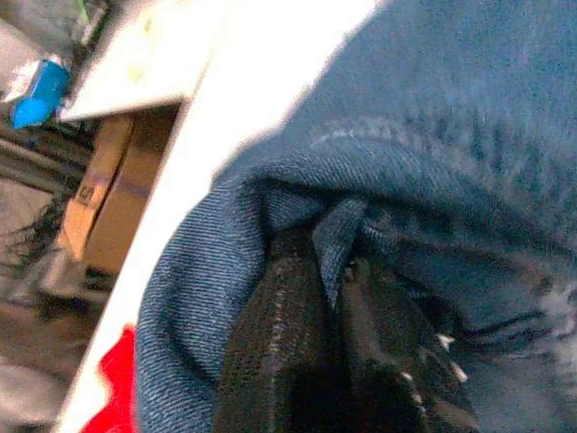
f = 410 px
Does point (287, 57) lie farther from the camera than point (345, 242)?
Yes.
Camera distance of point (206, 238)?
About 9.3 centimeters.
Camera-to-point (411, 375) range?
I'd say 5.7 centimeters.
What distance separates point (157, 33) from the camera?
Around 73.7 centimeters.
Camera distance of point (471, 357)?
Looks like 10.9 centimeters.
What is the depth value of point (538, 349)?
10.3 centimeters from the camera.
